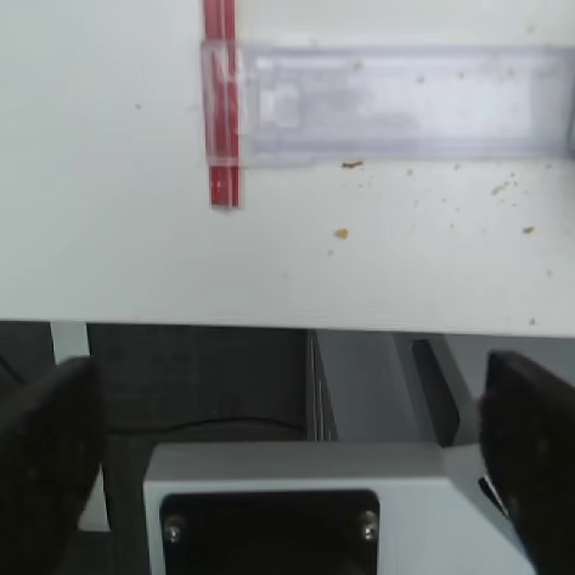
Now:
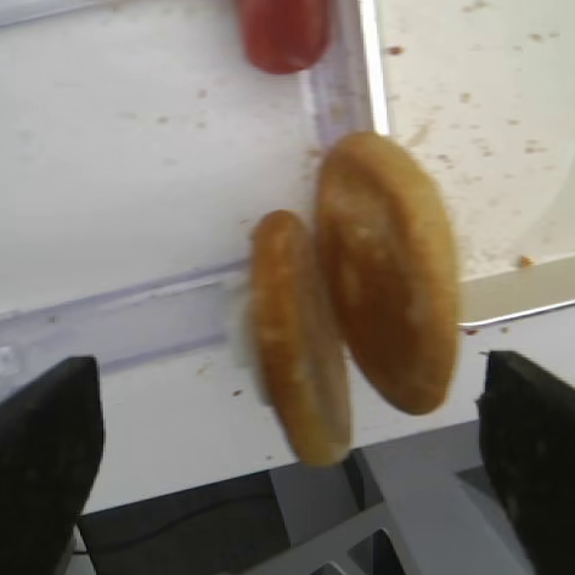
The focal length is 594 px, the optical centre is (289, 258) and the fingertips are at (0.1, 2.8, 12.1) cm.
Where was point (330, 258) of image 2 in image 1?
out of view
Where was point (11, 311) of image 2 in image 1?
[308, 39]
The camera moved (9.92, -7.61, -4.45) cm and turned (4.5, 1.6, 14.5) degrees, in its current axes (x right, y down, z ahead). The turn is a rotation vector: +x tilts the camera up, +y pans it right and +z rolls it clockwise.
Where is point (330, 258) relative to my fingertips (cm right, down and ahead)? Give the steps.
In image 1: out of view, so can't triangulate
Depth ≈ 21.1 cm
Right of the camera = (x − centre x) × depth / focal length = (330 − 289) × 21.1 / 594 = 1.5 cm
Down from the camera = (y − centre y) × depth / focal length = (258 − 258) × 21.1 / 594 = 0.0 cm
From the fingertips = (right, down, depth) − fingertips = (1.5, 0.0, 21.1) − (0.1, 2.8, 12.1) = (1.4, -2.8, 9.0) cm
Between the fingers? no
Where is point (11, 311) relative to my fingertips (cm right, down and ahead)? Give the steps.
In image 1: (308, 39)
Lens distortion: small
With the camera's turn undone = (308, 39) rotated by (-4.5, -1.6, -14.5) degrees = (243, 94)
Parallax in x = 243 − 11 = 232 px
Pixels from centre = 243 − 289 = -46 px
Depth = (focal length × move right − pixels from centre × move ahead) / parallax = (594 × 9.92 − (-46) × (-4.45)) / 232 = (5892.48 − 204.7) / 232 = 5687.78 / 232 = 24.5 cm
Right of the camera ≈ -11.3 cm
Down from the camera ≈ 2.2 cm
From the fingertips = (right, down, depth) − fingertips = (-11.3, 2.2, 24.5) − (0.1, 2.8, 12.1) = (-11.4, -0.6, 12.4) cm
Between the fingers? no
